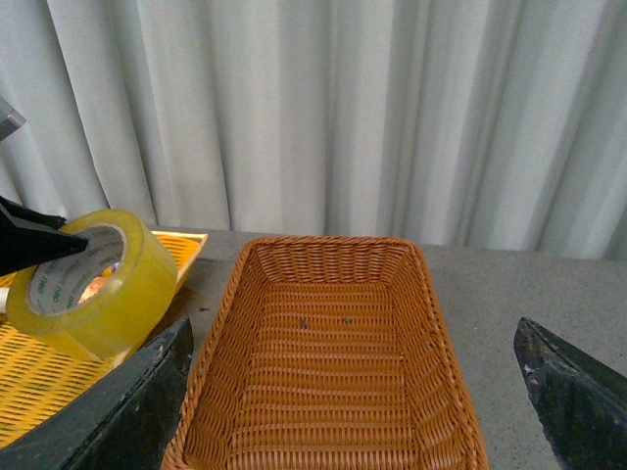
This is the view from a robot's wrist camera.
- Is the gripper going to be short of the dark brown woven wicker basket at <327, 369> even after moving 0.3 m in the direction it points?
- No
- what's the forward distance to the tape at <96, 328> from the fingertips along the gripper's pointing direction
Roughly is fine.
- 0.11 m
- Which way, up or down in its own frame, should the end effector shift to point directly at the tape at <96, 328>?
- Down
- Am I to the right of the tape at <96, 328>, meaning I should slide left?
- Yes
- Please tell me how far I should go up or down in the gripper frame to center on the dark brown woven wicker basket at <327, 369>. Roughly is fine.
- 0.26 m down
